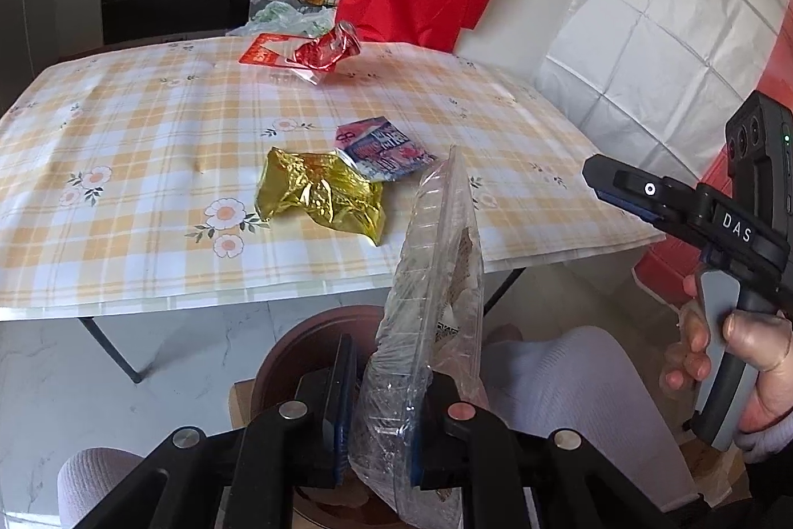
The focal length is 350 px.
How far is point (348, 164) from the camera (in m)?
0.330
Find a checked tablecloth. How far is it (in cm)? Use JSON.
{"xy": [120, 147], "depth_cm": 32.4}
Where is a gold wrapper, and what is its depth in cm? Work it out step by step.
Location: (319, 195)
Endpoints: (260, 178), (382, 204)
Span in the image = sqrt((382 - 260)^2 + (204 - 178)^2) = 125 px
Actual span: about 12.2 cm
Depth = focal length * actual span / span in the image = 350 * 12.2 / 125 = 34.2 cm
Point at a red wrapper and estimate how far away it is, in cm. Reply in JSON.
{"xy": [319, 50], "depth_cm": 47.6}
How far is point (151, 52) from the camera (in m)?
0.493
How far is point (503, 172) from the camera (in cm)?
46.5
